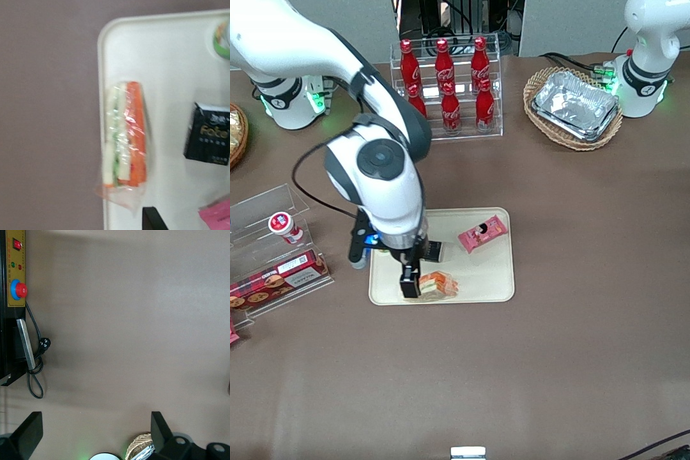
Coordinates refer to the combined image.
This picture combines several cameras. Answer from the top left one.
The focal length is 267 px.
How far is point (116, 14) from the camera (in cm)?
35.7
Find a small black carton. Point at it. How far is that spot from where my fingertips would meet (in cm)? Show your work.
Where the fingertips would meet: at (66, 210), depth ≈ 15.5 cm
Small black carton: at (213, 133), depth ≈ 32.9 cm
Forward = object depth - fingertip depth = 32.9 - 15.5 = 17.4 cm
Right of the fingertips ≈ 17.1 cm
Down from the fingertips ≈ -3.5 cm
Distance = sqrt(forward^2 + right^2 + down^2) = sqrt(17.4^2 + 17.1^2 + (-3.5)^2) = 24.6 cm
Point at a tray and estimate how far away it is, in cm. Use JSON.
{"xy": [170, 41], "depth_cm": 34.8}
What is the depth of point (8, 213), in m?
0.441
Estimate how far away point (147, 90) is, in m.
0.364
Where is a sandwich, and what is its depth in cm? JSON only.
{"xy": [125, 139], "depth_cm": 36.6}
